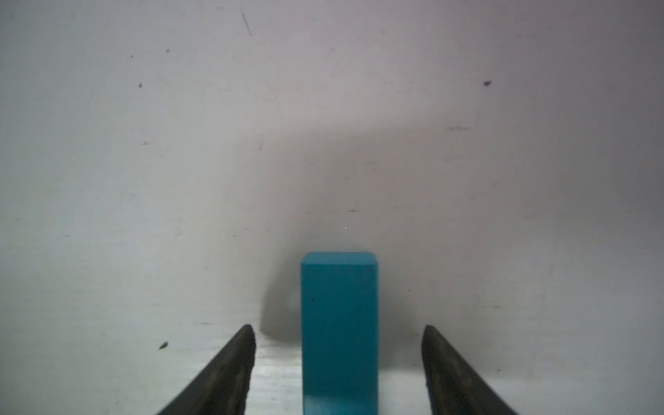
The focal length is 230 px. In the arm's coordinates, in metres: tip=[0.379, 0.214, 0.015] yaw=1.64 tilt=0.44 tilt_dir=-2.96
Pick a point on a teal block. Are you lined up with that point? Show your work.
Teal block: pixel (339, 323)
Spot straight below the gripper: (334, 338)
Error right in the picture ≈ 0.002 m
Error up in the picture ≈ 0.010 m
Picture right, in the arm's axes = (cos(yaw), sin(yaw)) = (cos(1.64), sin(1.64)) = (-0.069, 0.998)
Picture up, in the arm's axes = (-sin(yaw), cos(yaw)) = (-0.998, -0.069)
Move = error right · picture right + error up · picture up = 0.002 · (-0.069, 0.998) + 0.010 · (-0.998, -0.069) = (-0.010, 0.001) m
Goal = tip + move = (0.379, 0.214) + (-0.010, 0.001) = (0.369, 0.215) m
Length of the move = √((-0.010)² + 0.001²) = 0.010 m
Lined up (within 0.02 m)? 0.010 < 0.02, so yes
